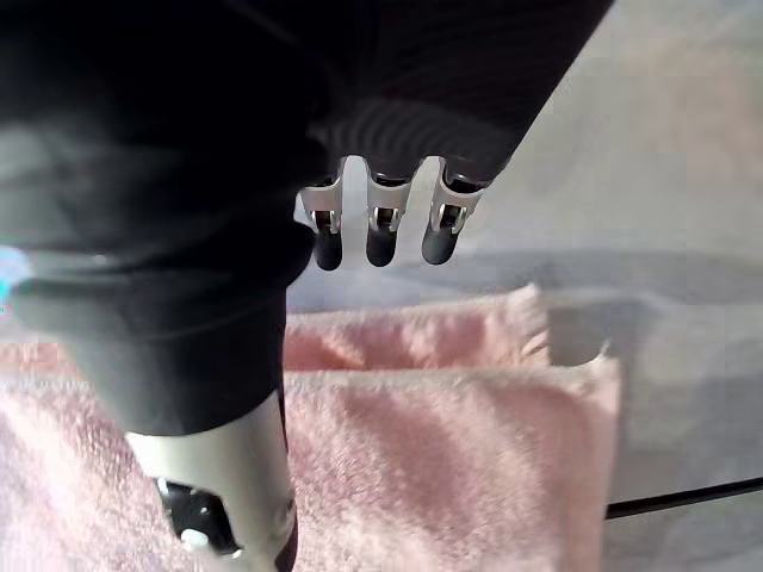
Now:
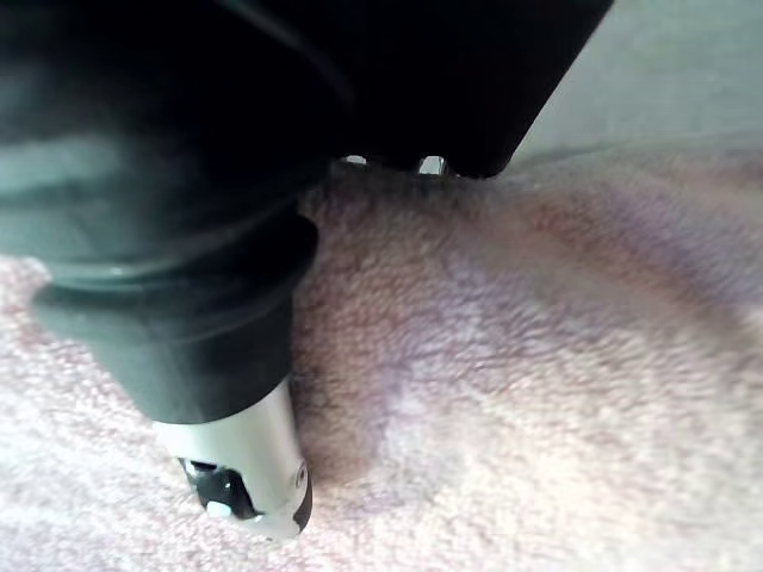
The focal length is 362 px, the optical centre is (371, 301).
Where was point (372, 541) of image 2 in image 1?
out of view
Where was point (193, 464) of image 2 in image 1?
moved
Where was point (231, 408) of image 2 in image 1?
moved
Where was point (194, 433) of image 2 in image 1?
moved
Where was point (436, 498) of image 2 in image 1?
out of view
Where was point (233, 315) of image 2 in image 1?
on the gripper
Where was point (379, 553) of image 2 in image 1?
out of view
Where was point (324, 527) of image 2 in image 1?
out of view
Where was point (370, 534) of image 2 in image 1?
out of view
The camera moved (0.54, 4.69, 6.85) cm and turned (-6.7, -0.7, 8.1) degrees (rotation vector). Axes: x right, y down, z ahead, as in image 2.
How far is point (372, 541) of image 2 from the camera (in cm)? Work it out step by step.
Match in image 1: out of view, so can't triangulate
Estimated depth ≈ 10.7 cm
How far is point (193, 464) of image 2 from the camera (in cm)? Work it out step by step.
Match in image 1: it moved, so can't triangulate
Estimated depth ≈ 8.1 cm
